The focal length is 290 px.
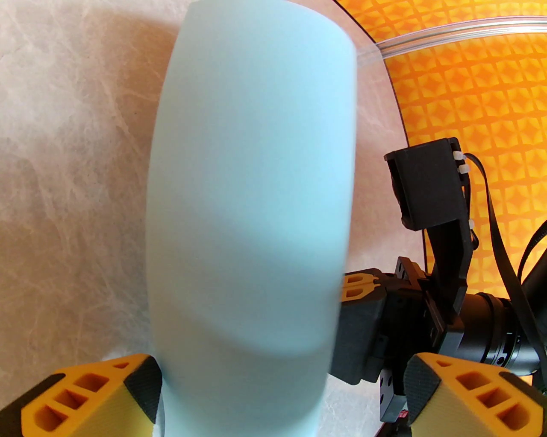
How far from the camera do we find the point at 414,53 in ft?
1.798

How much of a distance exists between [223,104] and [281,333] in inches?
2.66

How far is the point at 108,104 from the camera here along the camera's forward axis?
0.108 m

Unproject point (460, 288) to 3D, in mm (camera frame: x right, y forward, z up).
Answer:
(95, 121, -31)

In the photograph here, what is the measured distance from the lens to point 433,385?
67 mm

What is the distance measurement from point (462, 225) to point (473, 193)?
1.777ft

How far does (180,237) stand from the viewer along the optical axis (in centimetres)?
7.9

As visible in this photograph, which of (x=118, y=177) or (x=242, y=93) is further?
(x=118, y=177)

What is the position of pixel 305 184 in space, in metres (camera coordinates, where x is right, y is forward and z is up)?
(0.009, 0.078, 0.012)

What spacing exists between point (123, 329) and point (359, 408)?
28.7cm

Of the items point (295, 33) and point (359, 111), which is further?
point (359, 111)

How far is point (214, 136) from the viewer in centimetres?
7.3

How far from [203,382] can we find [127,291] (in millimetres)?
55

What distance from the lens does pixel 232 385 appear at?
0.082 m

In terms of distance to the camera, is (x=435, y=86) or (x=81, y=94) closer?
(x=81, y=94)

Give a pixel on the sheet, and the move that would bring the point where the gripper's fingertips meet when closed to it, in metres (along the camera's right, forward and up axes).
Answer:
[252, 192], offset (0.000, -0.016, 0.055)

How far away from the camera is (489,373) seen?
6.0cm

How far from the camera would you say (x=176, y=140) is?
7.6 cm
